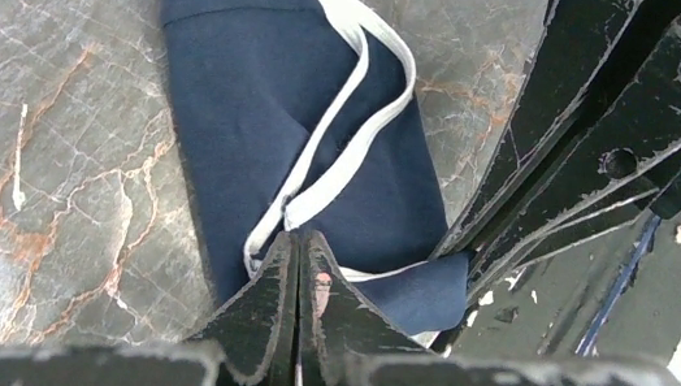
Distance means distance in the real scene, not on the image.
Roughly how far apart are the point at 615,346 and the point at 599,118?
17.5 centimetres

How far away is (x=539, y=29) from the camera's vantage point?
0.294 meters

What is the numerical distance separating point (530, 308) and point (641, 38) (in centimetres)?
15.6

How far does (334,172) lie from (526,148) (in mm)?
69

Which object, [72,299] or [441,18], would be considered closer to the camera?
[72,299]

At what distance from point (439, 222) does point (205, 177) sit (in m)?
0.094

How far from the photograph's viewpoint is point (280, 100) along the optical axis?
20.7 centimetres

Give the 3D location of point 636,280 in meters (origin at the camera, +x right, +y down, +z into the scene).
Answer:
(0.153, 0.045, 0.302)

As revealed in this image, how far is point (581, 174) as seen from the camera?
0.536 ft

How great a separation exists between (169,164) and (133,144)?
1.4cm

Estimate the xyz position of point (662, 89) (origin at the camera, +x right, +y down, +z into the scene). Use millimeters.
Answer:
(77, -25, 138)

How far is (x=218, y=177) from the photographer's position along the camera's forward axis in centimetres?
19.6

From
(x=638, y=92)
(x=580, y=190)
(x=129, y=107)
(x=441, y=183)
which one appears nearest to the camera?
(x=638, y=92)

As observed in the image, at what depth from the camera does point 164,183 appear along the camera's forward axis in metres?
0.192

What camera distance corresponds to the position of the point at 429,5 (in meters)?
0.259

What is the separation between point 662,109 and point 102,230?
166 mm

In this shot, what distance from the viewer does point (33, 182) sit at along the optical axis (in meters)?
0.173

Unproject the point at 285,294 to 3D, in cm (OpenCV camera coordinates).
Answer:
(-1.0, 1.8, 10.1)

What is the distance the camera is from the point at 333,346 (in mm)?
79

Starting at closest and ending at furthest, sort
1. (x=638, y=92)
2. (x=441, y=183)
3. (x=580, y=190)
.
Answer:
(x=638, y=92)
(x=580, y=190)
(x=441, y=183)

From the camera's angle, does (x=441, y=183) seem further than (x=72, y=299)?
Yes

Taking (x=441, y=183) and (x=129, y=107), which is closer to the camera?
(x=129, y=107)

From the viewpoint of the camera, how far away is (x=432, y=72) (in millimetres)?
255
